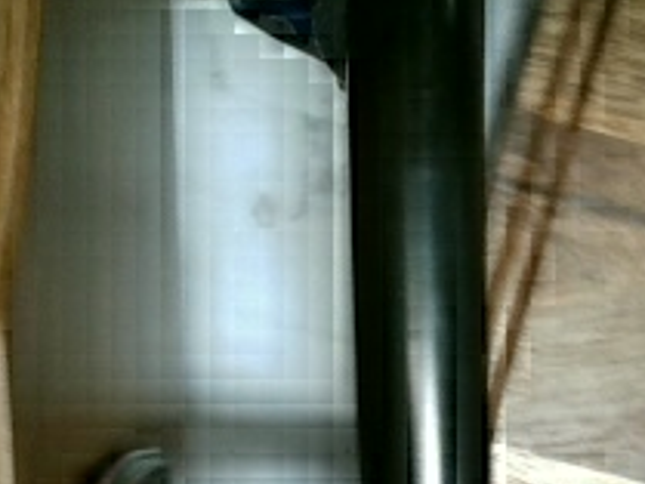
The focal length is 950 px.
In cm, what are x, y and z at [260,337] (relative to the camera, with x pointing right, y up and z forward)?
(-1.4, -2.2, 22.2)

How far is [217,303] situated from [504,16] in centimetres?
9.2

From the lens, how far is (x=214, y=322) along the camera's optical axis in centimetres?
22.1

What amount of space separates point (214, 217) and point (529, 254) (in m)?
0.072

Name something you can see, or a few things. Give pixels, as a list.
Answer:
- handle (421,220)

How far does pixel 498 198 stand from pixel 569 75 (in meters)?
0.031

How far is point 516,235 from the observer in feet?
0.681

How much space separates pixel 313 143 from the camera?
223 millimetres

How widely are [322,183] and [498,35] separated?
52mm

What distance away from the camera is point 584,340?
0.678 ft

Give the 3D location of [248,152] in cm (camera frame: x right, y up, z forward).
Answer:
(-1.7, 2.1, 22.3)

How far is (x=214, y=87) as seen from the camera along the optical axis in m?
0.222

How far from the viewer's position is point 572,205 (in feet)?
0.679

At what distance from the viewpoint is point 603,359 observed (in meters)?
0.206

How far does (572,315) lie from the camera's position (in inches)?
8.14
